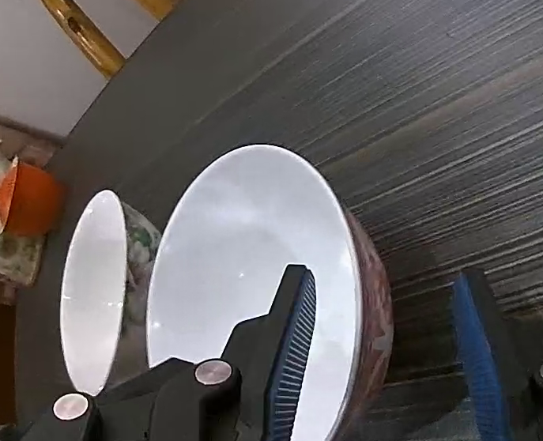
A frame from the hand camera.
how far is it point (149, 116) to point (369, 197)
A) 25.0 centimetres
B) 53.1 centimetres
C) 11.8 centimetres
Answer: A) 25.0 centimetres
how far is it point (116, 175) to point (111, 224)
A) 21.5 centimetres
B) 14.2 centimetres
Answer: B) 14.2 centimetres
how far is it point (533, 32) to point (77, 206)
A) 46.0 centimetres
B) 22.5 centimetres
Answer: A) 46.0 centimetres
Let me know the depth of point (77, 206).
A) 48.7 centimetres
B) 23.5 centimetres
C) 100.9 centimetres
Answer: A) 48.7 centimetres
